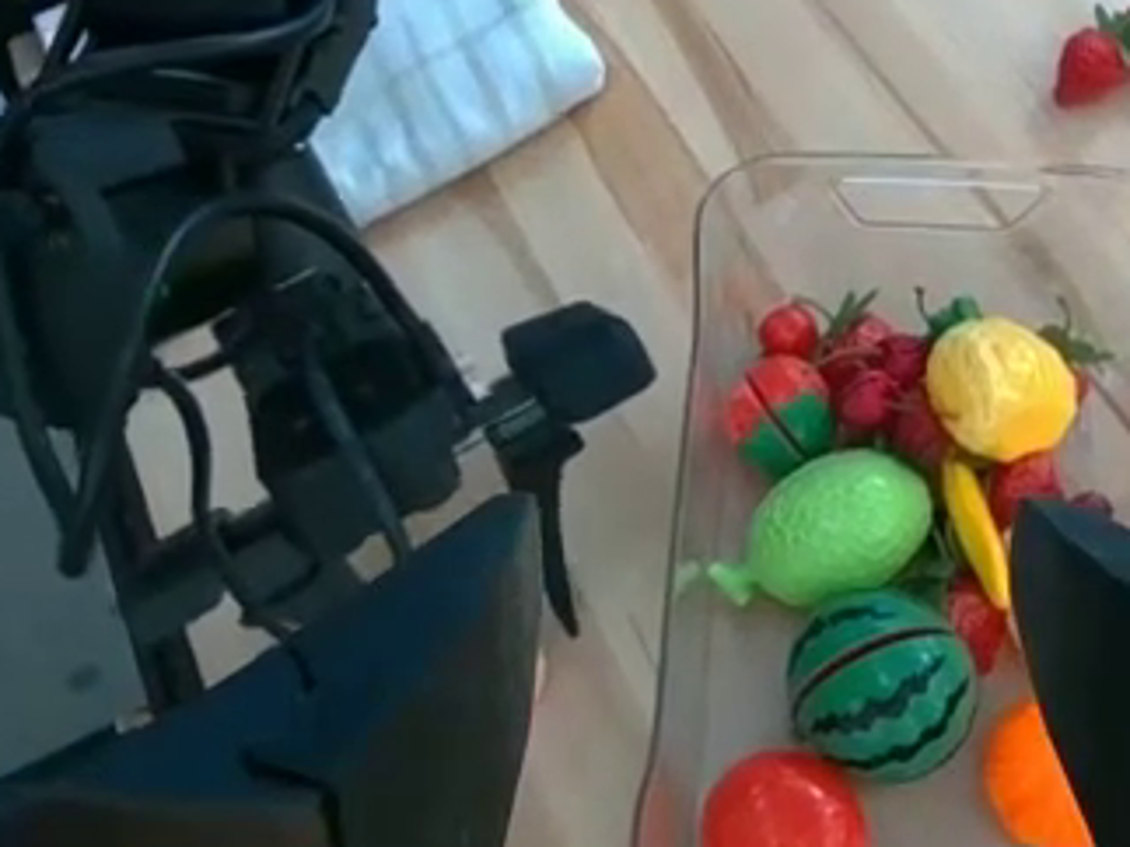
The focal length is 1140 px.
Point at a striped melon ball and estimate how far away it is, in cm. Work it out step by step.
Location: (879, 656)
Opposite edges: (796, 640), (971, 728)
Size in pixels = sqrt((971 - 796)^2 + (728 - 640)^2) = 196 px
True size: about 6.1 cm
Distance = focal length * true size / size in pixels = 1140 * 6.1 / 196 = 35.5 cm
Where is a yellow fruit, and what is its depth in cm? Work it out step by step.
Location: (1002, 383)
Opposite edges: (928, 390), (1075, 390)
Size in pixels = 1075 - 928 = 147 px
True size: about 5.1 cm
Distance = focal length * true size / size in pixels = 1140 * 5.1 / 147 = 39.6 cm
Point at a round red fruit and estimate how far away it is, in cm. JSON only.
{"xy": [785, 330], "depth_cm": 45.3}
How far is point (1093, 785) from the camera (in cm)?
9.1
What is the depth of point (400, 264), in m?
0.511
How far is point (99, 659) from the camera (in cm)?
129.5
